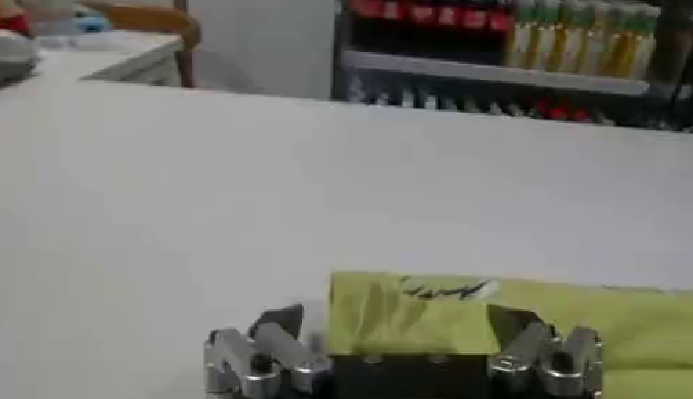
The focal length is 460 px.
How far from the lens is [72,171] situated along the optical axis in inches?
14.93

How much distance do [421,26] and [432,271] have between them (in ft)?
3.673

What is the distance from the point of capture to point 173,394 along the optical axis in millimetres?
201

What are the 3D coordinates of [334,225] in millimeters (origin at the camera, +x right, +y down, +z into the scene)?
(-8, 19, 333)

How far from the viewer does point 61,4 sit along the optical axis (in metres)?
0.744

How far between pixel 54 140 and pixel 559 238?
0.453m

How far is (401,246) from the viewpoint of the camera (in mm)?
313

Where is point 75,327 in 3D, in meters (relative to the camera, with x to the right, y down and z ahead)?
(-0.134, 0.063, 0.230)

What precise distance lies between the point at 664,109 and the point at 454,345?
1354 millimetres

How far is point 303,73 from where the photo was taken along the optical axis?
1.870 m

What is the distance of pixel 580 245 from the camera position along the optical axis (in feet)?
1.087

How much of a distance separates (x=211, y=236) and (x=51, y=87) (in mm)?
415

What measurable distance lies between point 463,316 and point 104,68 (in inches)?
25.86

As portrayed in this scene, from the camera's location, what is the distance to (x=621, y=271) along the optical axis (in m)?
0.304

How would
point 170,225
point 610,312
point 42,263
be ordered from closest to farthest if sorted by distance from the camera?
point 610,312
point 42,263
point 170,225

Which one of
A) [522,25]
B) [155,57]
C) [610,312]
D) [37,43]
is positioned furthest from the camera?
[522,25]

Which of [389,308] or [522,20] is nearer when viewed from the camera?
[389,308]

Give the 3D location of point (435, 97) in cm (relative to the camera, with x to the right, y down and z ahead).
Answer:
(28.9, -33.0, 146.1)

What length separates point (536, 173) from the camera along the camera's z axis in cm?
44.5

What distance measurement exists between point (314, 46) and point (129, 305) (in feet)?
5.576

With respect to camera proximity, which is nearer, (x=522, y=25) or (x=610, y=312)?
(x=610, y=312)

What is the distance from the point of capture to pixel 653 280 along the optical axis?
0.296m

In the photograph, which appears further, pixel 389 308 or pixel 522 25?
pixel 522 25
